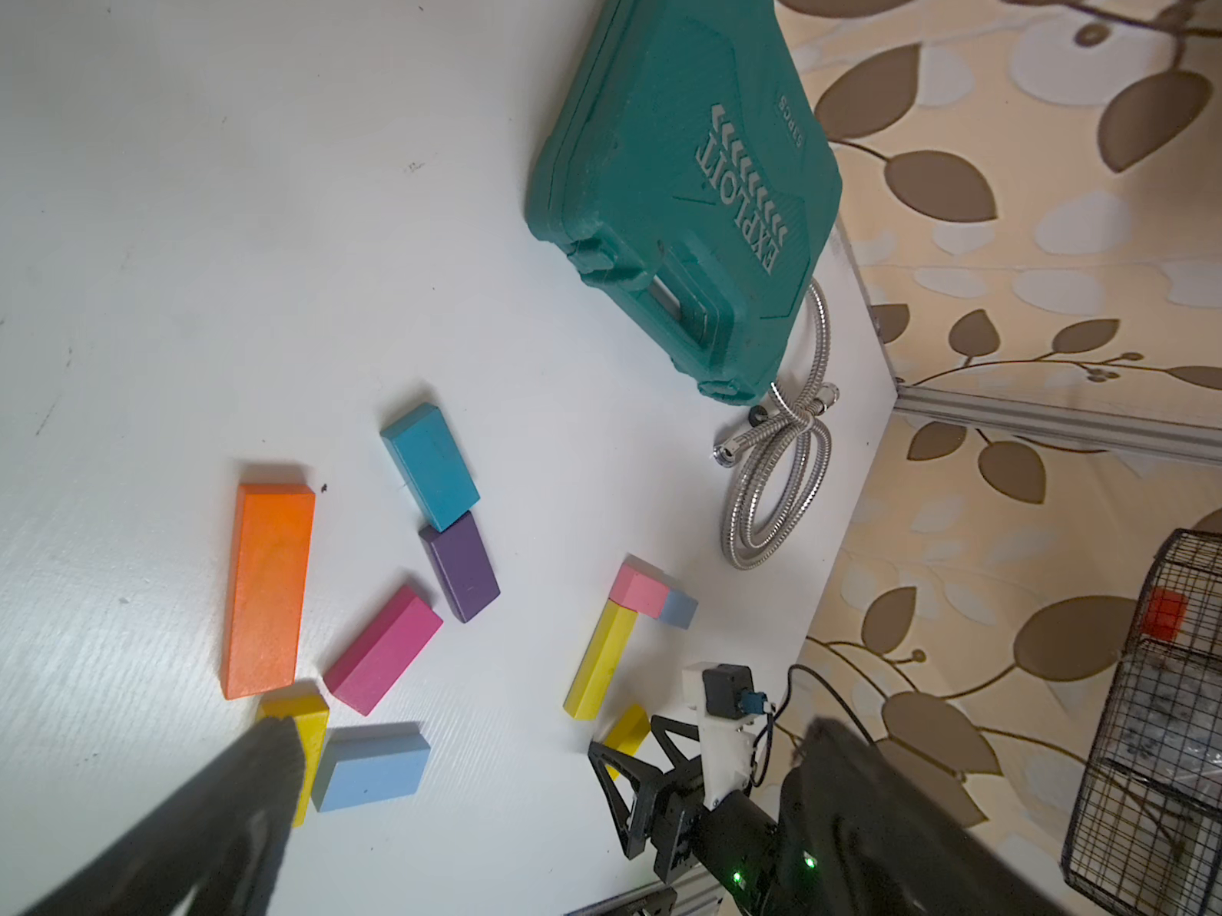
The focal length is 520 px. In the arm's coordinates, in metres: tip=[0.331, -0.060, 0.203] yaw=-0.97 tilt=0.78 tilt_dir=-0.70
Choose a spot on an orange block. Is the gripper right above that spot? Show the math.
Orange block: at (273, 507)
Spot straight below the gripper: (266, 494)
Error right in the picture ≈ 0.002 m
Error up in the picture ≈ -0.006 m
Picture right, in the arm's axes = (cos(yaw), sin(yaw)) = (cos(-0.97), sin(-0.97)) = (0.565, -0.825)
Picture up, in the arm's axes = (-sin(yaw), cos(yaw)) = (0.825, 0.565)
Move = error right * picture right + error up * picture up = 0.002 * (0.565, -0.825) + (-0.006) * (0.825, 0.565) = (-0.004, -0.005) m
Target = tip + move = (0.331, -0.060) + (-0.004, -0.005) = (0.327, -0.065) m
Length of the move = sqrt((-0.004)^2 + (-0.005)^2) = 0.006 m
Lined up (within 0.02 m)? 0.006 < 0.02, so yes
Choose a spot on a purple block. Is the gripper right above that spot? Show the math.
Purple block: at (458, 553)
Spot straight below the gripper: (266, 494)
Error right in the picture ≈ 0.092 m
Error up in the picture ≈ -0.057 m
Picture right, in the arm's axes = (cos(yaw), sin(yaw)) = (cos(-0.97), sin(-0.97)) = (0.565, -0.825)
Picture up, in the arm's axes = (-sin(yaw), cos(yaw)) = (0.825, 0.565)
Move = error right * picture right + error up * picture up = 0.092 * (0.565, -0.825) + (-0.057) * (0.825, 0.565) = (0.005, -0.108) m
Target = tip + move = (0.331, -0.060) + (0.005, -0.108) = (0.336, -0.168) m
Length of the move = sqrt(0.005^2 + (-0.108)^2) = 0.108 m
Lined up (within 0.02 m)? 0.108 >= 0.02, so no
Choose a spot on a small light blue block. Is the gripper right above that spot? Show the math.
Small light blue block: at (417, 438)
Spot straight below the gripper: (266, 494)
Error right in the picture ≈ 0.071 m
Error up in the picture ≈ 0.011 m
Picture right, in the arm's axes = (cos(yaw), sin(yaw)) = (cos(-0.97), sin(-0.97)) = (0.565, -0.825)
Picture up, in the arm's axes = (-sin(yaw), cos(yaw)) = (0.825, 0.565)
Move = error right * picture right + error up * picture up = 0.071 * (0.565, -0.825) + 0.011 * (0.825, 0.565) = (0.049, -0.052) m
Target = tip + move = (0.331, -0.060) + (0.049, -0.052) = (0.380, -0.112) m
Length of the move = sqrt(0.049^2 + (-0.052)^2) = 0.071 m
Lined up (within 0.02 m)? 0.071 >= 0.02, so no
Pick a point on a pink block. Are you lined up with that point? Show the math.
Pink block: at (392, 642)
Spot straight below the gripper: (266, 494)
Error right in the picture ≈ 0.049 m
Error up in the picture ≈ -0.092 m
Picture right, in the arm's axes = (cos(yaw), sin(yaw)) = (cos(-0.97), sin(-0.97)) = (0.565, -0.825)
Picture up, in the arm's axes = (-sin(yaw), cos(yaw)) = (0.825, 0.565)
Move = error right * picture right + error up * picture up = 0.049 * (0.565, -0.825) + (-0.092) * (0.825, 0.565) = (-0.048, -0.092) m
Target = tip + move = (0.331, -0.060) + (-0.048, -0.092) = (0.283, -0.152) m
Length of the move = sqrt((-0.048)^2 + (-0.092)^2) = 0.104 m
Lined up (within 0.02 m)? 0.104 >= 0.02, so no
